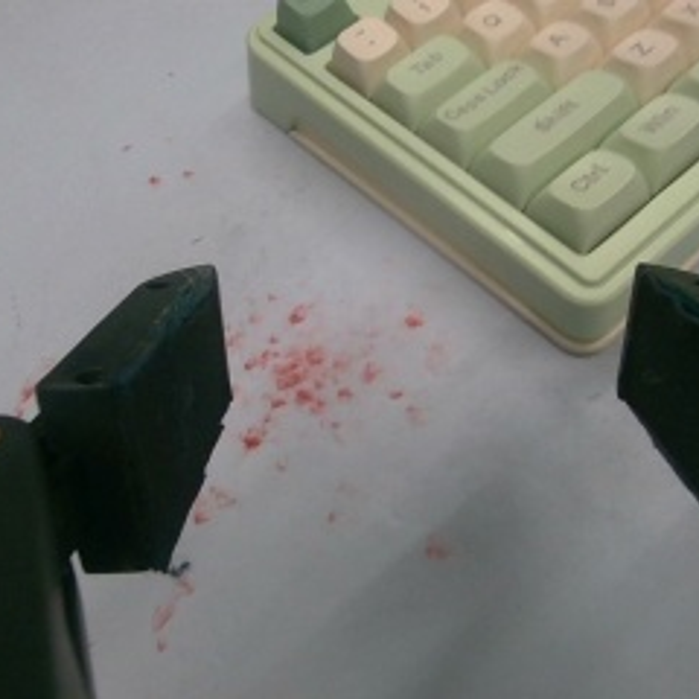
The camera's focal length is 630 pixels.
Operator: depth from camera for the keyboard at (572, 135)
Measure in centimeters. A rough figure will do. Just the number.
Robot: 15
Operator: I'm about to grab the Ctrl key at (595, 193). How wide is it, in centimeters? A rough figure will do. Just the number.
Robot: 2
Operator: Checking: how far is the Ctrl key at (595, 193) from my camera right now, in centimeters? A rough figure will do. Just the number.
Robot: 14
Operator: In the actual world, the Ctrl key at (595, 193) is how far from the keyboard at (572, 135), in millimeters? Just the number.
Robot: 18
